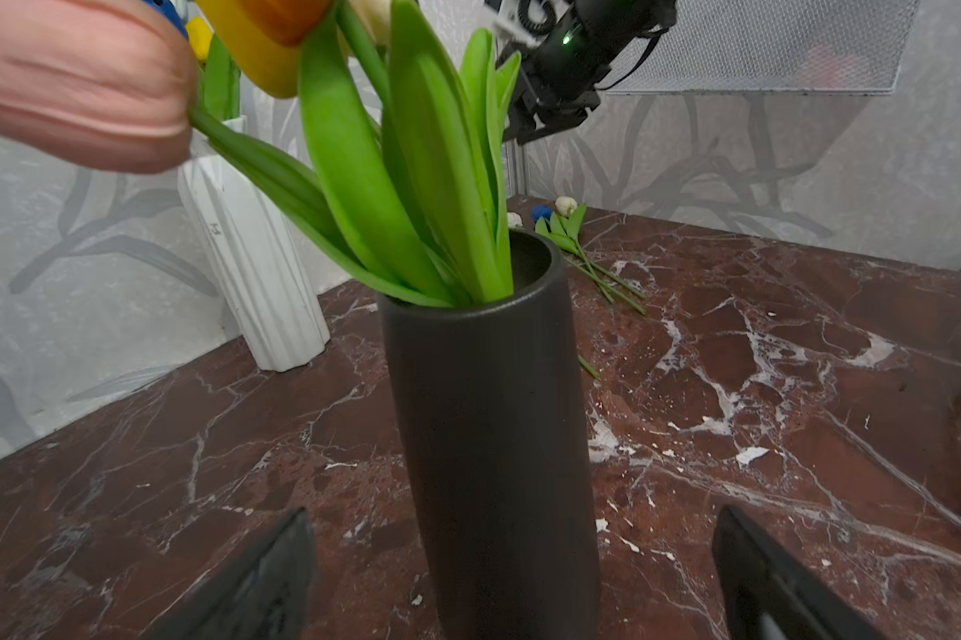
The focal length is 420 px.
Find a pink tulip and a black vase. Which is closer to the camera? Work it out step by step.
Pink tulip: pixel (47, 56), depth ≈ 8.0 cm
Black vase: pixel (485, 364), depth ≈ 14.5 cm
Compare the depths: 8.0 < 14.5
Answer: pink tulip
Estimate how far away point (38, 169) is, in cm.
40.8
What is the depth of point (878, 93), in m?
0.459
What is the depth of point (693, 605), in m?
0.250
